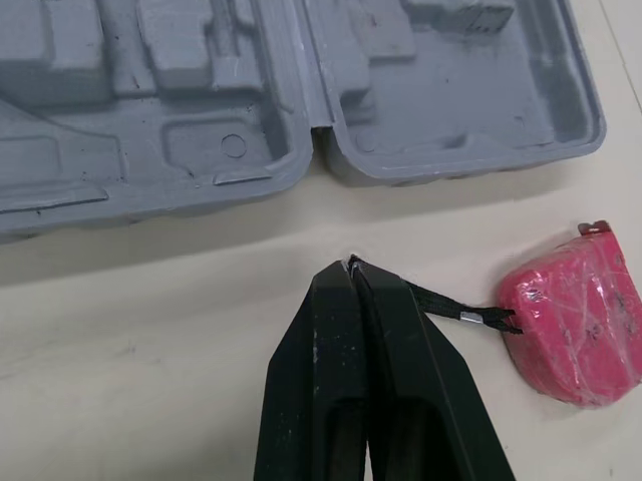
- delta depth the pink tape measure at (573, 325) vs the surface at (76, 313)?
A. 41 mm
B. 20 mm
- A
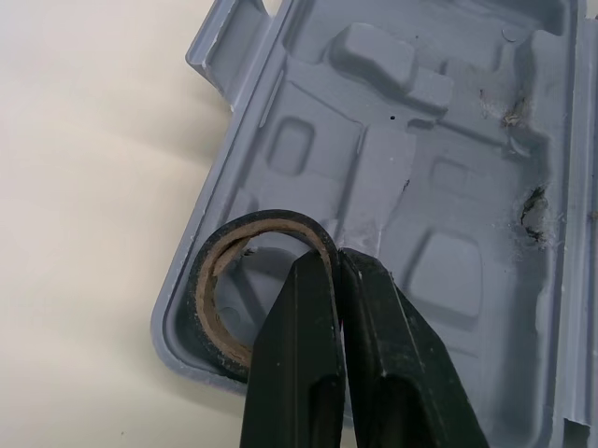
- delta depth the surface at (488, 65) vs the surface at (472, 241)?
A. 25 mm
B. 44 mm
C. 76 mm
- A
